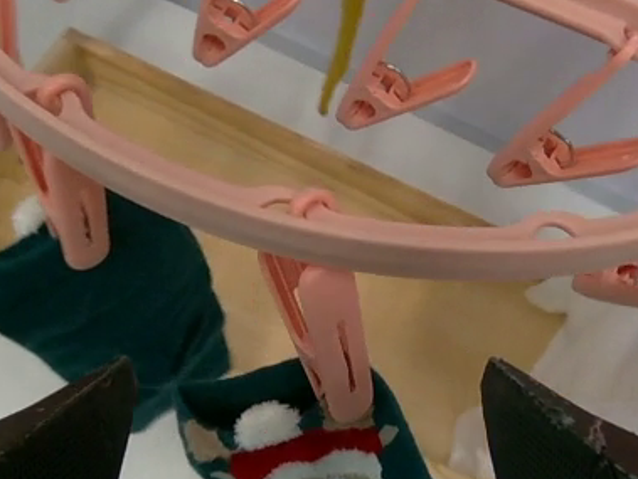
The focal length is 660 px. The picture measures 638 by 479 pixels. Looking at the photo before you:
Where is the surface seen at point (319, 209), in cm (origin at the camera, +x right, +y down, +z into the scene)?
(0.0, -0.7, 15.5)

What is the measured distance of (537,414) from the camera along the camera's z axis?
11.1cm

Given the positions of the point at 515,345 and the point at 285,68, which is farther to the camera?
the point at 285,68

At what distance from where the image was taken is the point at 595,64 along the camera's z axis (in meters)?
0.601

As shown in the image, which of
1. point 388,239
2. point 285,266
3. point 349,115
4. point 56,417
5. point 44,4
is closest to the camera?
point 56,417

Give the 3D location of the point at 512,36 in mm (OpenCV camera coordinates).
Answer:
(177, -186, 611)

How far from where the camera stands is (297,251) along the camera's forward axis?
15.8 centimetres

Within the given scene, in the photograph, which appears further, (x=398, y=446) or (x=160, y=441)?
(x=160, y=441)

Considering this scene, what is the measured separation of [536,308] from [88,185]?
51.2cm

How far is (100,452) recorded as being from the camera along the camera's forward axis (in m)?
0.124

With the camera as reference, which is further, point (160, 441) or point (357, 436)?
point (160, 441)

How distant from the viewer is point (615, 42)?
7.44 inches

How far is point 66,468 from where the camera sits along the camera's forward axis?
108 mm

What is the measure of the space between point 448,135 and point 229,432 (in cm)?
54.1

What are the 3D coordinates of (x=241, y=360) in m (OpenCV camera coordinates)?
(-0.065, 0.101, 0.547)

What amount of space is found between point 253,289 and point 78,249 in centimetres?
37.3

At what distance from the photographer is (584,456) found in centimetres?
9.1

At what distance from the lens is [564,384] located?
499 mm

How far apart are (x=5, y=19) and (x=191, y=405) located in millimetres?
133

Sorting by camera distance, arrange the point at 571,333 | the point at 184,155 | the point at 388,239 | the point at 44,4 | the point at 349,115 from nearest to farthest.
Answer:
the point at 388,239 → the point at 349,115 → the point at 571,333 → the point at 184,155 → the point at 44,4

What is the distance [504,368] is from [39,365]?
471mm

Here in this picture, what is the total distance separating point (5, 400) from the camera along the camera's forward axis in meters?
0.504

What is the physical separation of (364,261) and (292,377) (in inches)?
2.58
